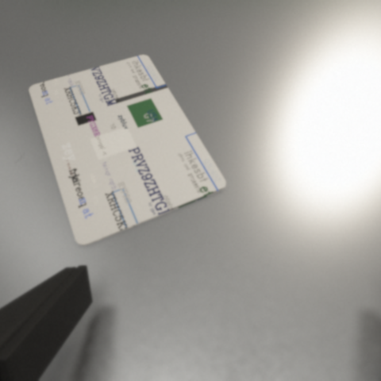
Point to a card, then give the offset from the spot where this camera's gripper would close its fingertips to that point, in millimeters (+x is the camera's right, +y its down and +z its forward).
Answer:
(120, 148), offset (-41, -40, 49)

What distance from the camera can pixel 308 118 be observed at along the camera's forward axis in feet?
0.50

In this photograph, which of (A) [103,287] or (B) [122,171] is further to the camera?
(B) [122,171]

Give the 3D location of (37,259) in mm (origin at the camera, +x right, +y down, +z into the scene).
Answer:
(-47, 22, 125)

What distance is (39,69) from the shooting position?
7.08 inches

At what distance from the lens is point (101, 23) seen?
19.9 cm

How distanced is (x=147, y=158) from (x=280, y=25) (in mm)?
108

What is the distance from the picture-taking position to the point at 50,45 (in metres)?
0.19

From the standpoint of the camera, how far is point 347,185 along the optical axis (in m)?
0.13

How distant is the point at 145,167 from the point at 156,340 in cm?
6.2

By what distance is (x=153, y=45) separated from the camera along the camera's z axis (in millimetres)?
186

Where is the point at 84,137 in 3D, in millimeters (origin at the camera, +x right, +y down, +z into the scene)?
(-41, -21, 152)

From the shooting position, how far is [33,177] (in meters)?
0.14

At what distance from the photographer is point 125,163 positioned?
14.3cm

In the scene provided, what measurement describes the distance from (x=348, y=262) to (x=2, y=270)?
108 millimetres

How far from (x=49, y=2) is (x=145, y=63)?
78mm
